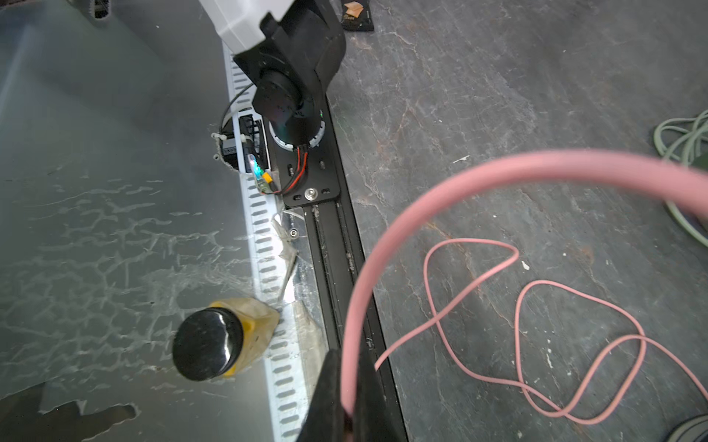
sensor-to-spot at pixel (435, 397) distance:
10.3 inches
the spot at pixel (194, 334) distance from the spot at pixel (233, 215):
6.2 inches
more distant: the spot at pixel (233, 215) or the spot at pixel (194, 334):
the spot at pixel (233, 215)
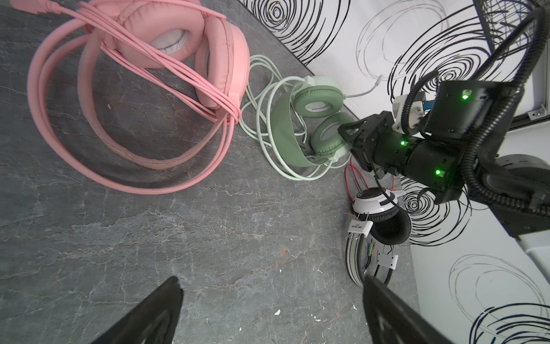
sensor-to-spot at pixel (140, 282) distance:
7.8 inches
the spot at pixel (346, 50) distance from the spot at pixel (327, 273):
20.3 inches
more distant: the spot at pixel (298, 210) or the spot at pixel (327, 31):
the spot at pixel (327, 31)
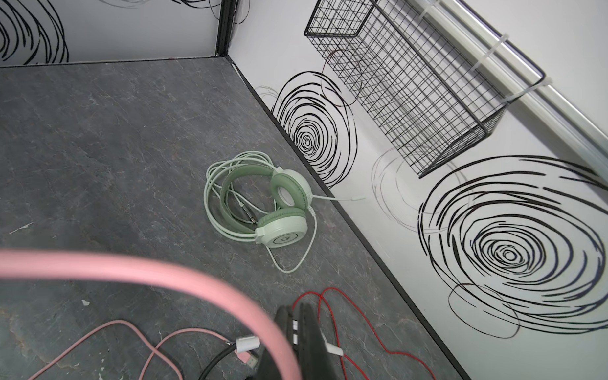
sensor-to-spot at pixel (113, 54) distance:
21.9 inches
the spot at pixel (44, 7) distance from the spot at pixel (174, 42):
10.4 inches
more distant: the spot at pixel (292, 183) or the spot at pixel (174, 42):
the spot at pixel (174, 42)
